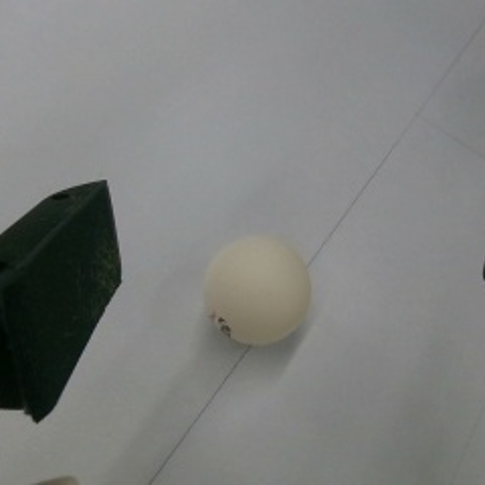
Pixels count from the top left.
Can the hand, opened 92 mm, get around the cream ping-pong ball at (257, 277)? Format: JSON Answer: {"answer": true}
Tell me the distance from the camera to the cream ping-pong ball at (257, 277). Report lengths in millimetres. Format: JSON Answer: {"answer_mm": 148}
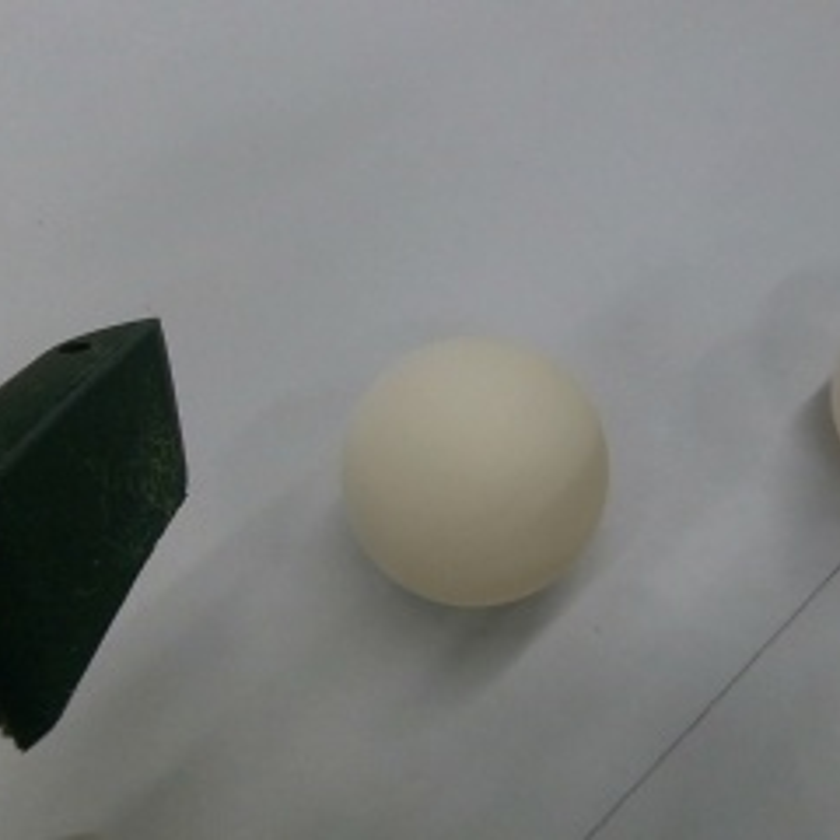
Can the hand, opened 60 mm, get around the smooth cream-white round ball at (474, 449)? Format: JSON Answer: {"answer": true}
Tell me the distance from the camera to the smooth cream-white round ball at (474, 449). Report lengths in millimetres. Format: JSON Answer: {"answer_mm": 98}
